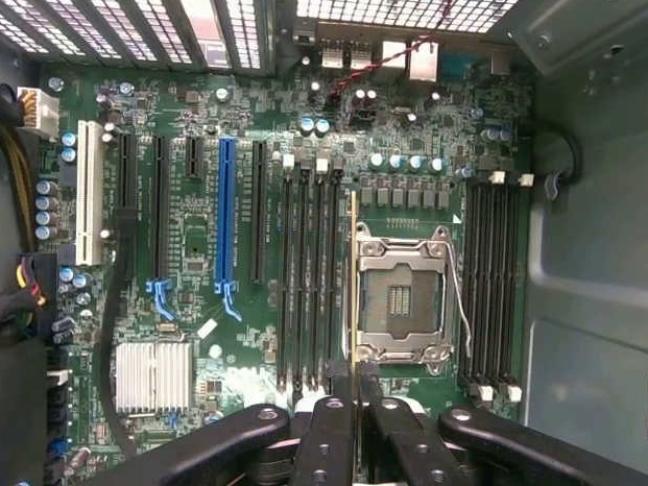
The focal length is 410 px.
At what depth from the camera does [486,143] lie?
0.926 feet

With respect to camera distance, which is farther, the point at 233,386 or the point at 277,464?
the point at 233,386

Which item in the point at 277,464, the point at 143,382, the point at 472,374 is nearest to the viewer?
the point at 277,464

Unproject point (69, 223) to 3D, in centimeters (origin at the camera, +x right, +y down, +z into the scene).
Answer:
(-15.9, -1.2, 25.5)

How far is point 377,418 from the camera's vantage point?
0.336 ft

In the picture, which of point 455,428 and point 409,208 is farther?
point 409,208

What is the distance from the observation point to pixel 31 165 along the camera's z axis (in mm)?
245

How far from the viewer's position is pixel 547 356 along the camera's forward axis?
0.264 meters

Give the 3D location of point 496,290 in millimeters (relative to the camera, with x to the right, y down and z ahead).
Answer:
(118, 33, 280)

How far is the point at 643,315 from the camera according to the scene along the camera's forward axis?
195 mm

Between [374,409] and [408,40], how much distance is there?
0.717 ft

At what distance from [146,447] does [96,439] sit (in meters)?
0.032

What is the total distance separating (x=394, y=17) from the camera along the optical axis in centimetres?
22.8

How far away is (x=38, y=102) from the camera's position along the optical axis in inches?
9.04

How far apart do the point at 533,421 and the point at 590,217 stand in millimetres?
143

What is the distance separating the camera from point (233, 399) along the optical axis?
0.877 ft

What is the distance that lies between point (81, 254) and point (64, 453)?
12.9 centimetres

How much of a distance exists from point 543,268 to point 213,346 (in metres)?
0.226

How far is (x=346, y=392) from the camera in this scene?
12.3 centimetres

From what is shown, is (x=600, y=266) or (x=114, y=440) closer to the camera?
(x=600, y=266)

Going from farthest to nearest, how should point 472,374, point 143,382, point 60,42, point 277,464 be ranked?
point 472,374, point 143,382, point 60,42, point 277,464

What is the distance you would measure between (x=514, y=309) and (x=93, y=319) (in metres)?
0.281

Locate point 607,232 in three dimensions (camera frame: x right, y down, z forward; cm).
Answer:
(15.5, -0.6, 22.2)
